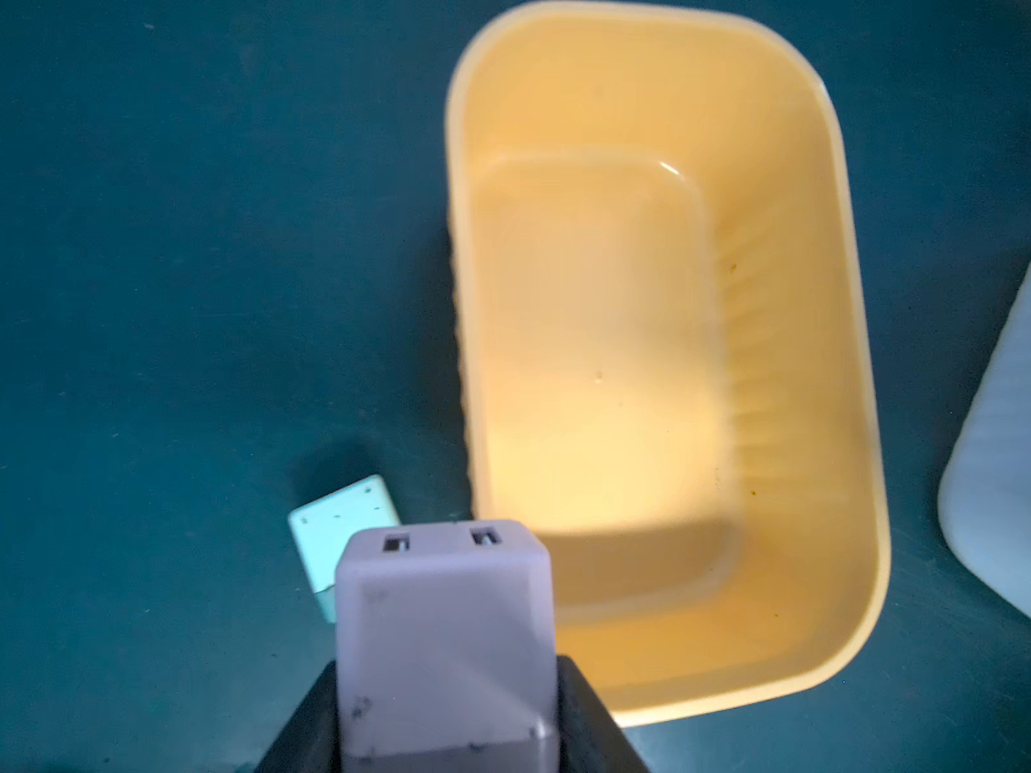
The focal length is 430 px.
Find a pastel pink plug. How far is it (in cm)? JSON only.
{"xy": [443, 636], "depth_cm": 7.3}
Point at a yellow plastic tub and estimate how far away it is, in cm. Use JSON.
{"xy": [792, 400], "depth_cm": 19.0}
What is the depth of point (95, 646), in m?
0.181
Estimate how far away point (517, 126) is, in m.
0.198
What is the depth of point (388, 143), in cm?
21.0
